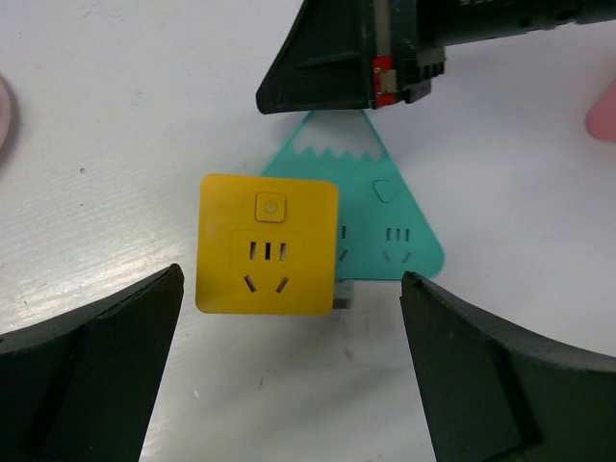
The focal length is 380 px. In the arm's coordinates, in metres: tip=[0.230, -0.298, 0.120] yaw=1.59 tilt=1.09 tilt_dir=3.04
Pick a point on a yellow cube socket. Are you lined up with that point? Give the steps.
Yellow cube socket: at (266, 252)
Spot straight below the gripper: (286, 280)
Error right in the picture ≈ -0.010 m
Error up in the picture ≈ 0.012 m
Picture right, in the arm's axes = (cos(yaw), sin(yaw)) = (cos(1.59), sin(1.59)) = (-0.019, 1.000)
Picture up, in the arm's axes = (-sin(yaw), cos(yaw)) = (-1.000, -0.019)
Move = error right · picture right + error up · picture up = -0.010 · (-0.019, 1.000) + 0.012 · (-1.000, -0.019) = (-0.012, -0.010) m
Goal = tip + move = (0.230, -0.298) + (-0.012, -0.010) = (0.218, -0.308) m
Distance to move = √((-0.012)² + (-0.010)²) = 0.016 m
Lined up (within 0.02 m)? 0.016 < 0.02, so yes
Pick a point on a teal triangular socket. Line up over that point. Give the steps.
Teal triangular socket: at (388, 240)
Spot straight below the gripper: (286, 280)
Error right in the picture ≈ 0.078 m
Error up in the picture ≈ 0.034 m
Picture right, in the arm's axes = (cos(yaw), sin(yaw)) = (cos(1.59), sin(1.59)) = (-0.019, 1.000)
Picture up, in the arm's axes = (-sin(yaw), cos(yaw)) = (-1.000, -0.019)
Move = error right · picture right + error up · picture up = 0.078 · (-0.019, 1.000) + 0.034 · (-1.000, -0.019) = (-0.035, 0.077) m
Goal = tip + move = (0.230, -0.298) + (-0.035, 0.077) = (0.195, -0.221) m
Distance to move = √((-0.035)² + 0.077²) = 0.085 m
Lined up before moving (within 0.02 m)? 0.085 ≥ 0.02, so no
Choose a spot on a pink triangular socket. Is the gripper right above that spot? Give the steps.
Pink triangular socket: at (602, 115)
Spot straight below the gripper: (286, 280)
Error right in the picture ≈ 0.268 m
Error up in the picture ≈ 0.145 m
Picture right, in the arm's axes = (cos(yaw), sin(yaw)) = (cos(1.59), sin(1.59)) = (-0.019, 1.000)
Picture up, in the arm's axes = (-sin(yaw), cos(yaw)) = (-1.000, -0.019)
Move = error right · picture right + error up · picture up = 0.268 · (-0.019, 1.000) + 0.145 · (-1.000, -0.019) = (-0.150, 0.265) m
Goal = tip + move = (0.230, -0.298) + (-0.150, 0.265) = (0.080, -0.033) m
Distance to move = √((-0.150)² + 0.265²) = 0.305 m
Lined up (within 0.02 m)? 0.305 ≥ 0.02, so no
